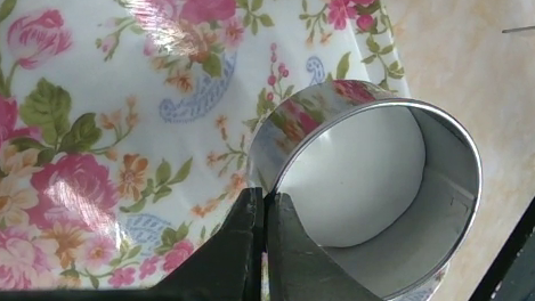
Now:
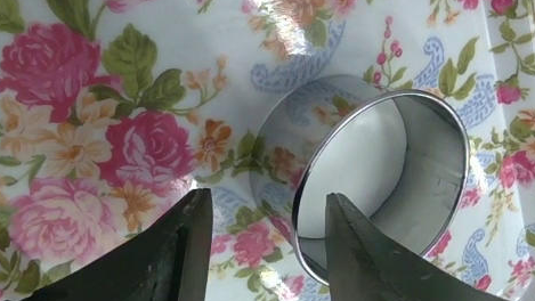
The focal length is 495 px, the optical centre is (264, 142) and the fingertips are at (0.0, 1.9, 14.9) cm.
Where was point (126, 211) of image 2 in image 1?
[57, 250]
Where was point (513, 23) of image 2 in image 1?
[376, 37]
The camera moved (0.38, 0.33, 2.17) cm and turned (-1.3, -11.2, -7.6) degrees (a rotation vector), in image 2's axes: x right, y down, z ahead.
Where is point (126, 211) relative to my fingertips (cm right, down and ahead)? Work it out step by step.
Same point in image 1: (57, 250)
Lens distortion: small
Without the rotation = (57, 250) rotated by (1.3, 11.2, 7.6) degrees = (153, 212)
Parallax in x = 153 − 126 = 27 px
Pixels from centre = 153 − 264 = -111 px
Depth = (focal length × move right − pixels from centre × move ahead) / parallax = (495 × 0.38 − (-111) × 2.17) / 27 = (188.1 − (-240.87)) / 27 = 428.97 / 27 = 15.9 cm
Right of the camera = (x − centre x) × depth / focal length = (126 − 264) × 15.9 / 495 = -4.4 cm
Down from the camera = (y − centre y) × depth / focal length = (211 − 142) × 15.9 / 495 = 2.2 cm
Offset = (right, down, depth) − fingertips = (-4.4, 2.2, 15.9) − (0.0, 1.9, 14.9) = (-4.4, 0.3, 1.0) cm
Is that point where the fingertips would close? maybe
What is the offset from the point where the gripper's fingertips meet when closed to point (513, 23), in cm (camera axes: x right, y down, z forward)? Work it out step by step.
Same point in image 1: (376, 37)
Lens distortion: small
Without the rotation = (376, 37) rotated by (1.3, 11.2, 7.6) degrees = (500, 41)
Parallax in y = 41 − 23 = 18 px
Pixels from centre = 41 − 142 = -101 px
Depth = (focal length × move down − pixels from centre × move ahead) / parallax = (495 × 0.33 − (-101) × 2.17) / 18 = (163.35 − (-219.17)) / 18 = 382.52 / 18 = 21.3 cm
Right of the camera ≈ 10.9 cm
Down from the camera ≈ -5.2 cm
Offset = (right, down, depth) − fingertips = (10.9, -5.2, 21.3) − (0.0, 1.9, 14.9) = (10.9, -7.1, 6.4) cm
Is that point where the fingertips would close? no
